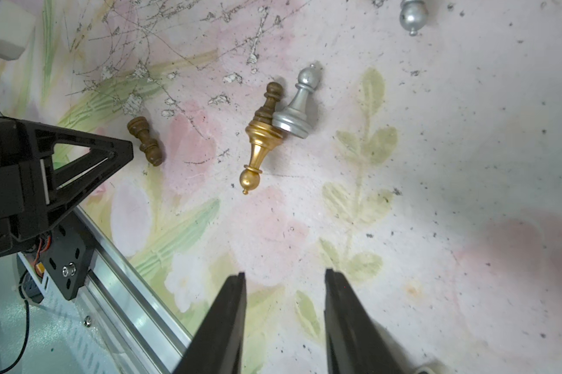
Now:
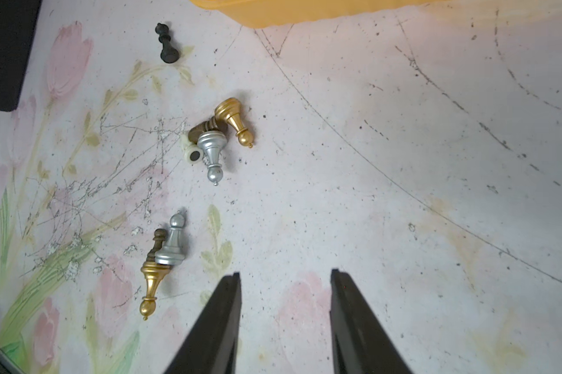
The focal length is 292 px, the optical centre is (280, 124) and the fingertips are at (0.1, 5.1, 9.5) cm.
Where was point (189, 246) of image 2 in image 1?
[319, 118]
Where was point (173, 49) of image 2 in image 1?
out of view
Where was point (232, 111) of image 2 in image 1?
out of view
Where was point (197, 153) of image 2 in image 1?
out of view
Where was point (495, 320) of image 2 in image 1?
out of view
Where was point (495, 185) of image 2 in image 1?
out of view
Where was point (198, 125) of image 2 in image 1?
out of view
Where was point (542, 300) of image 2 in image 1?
out of view
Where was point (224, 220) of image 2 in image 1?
[392, 96]
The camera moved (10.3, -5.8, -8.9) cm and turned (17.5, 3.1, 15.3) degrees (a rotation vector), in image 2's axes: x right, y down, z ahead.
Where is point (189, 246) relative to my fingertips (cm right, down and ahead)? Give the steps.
Match in image 1: (319, 118)
Lens distortion: small
Corrected for the turn = (319, 118) rotated by (-17.5, -3.1, -15.3) degrees = (313, 200)
Parallax in x = 313 − 189 = 124 px
Pixels from centre = 313 − 280 = 33 px
Depth = (focal length × move right − pixels from centre × move ahead) / parallax = (292 × 10.3 − 33 × (-8.9)) / 124 = (3007.6 − (-293.7)) / 124 = 3301.3 / 124 = 26.6 cm
Right of the camera ≈ -8.3 cm
Down from the camera ≈ 10.4 cm
Offset = (right, down, depth) − fingertips = (-8.3, 10.4, 26.6) − (0.1, 5.1, 9.5) = (-8.4, 5.3, 17.1) cm
Between the fingers? no
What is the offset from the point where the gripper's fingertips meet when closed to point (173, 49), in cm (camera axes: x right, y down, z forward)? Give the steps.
Match in image 1: out of view, so can't triangulate
Estimated depth ≈ 30.3 cm
Right of the camera ≈ -11.2 cm
Down from the camera ≈ -7.2 cm
Offset = (right, down, depth) − fingertips = (-11.2, -7.2, 30.3) − (0.1, 5.1, 9.5) = (-11.3, -12.3, 20.8) cm
Between the fingers? no
